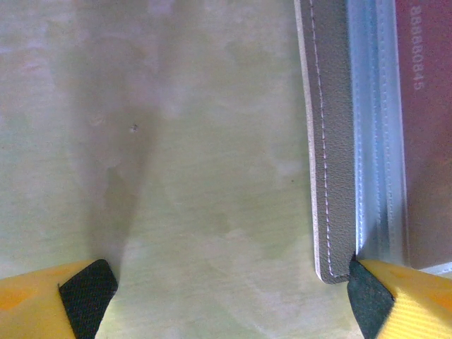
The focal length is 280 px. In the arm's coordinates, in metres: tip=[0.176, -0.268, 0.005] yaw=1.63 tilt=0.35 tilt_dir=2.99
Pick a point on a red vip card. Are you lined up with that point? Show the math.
Red vip card: at (424, 21)
Going straight down, the gripper lands at: (229, 256)
Offset right in the picture ~ 0.048 m
Offset up in the picture ~ 0.071 m
Picture right, in the arm's axes = (cos(yaw), sin(yaw)) = (cos(1.63), sin(1.63)) = (-0.059, 0.998)
Picture up, in the arm's axes = (-sin(yaw), cos(yaw)) = (-0.998, -0.059)
Move = offset right * picture right + offset up * picture up = 0.048 * (-0.059, 0.998) + 0.071 * (-0.998, -0.059) = (-0.074, 0.044) m
New position = tip + move = (0.176, -0.268) + (-0.074, 0.044) = (0.102, -0.224) m
Length of the move = sqrt((-0.074)**2 + 0.044**2) = 0.086 m
Lined up (within 0.02 m)? 0.086 >= 0.02, so no
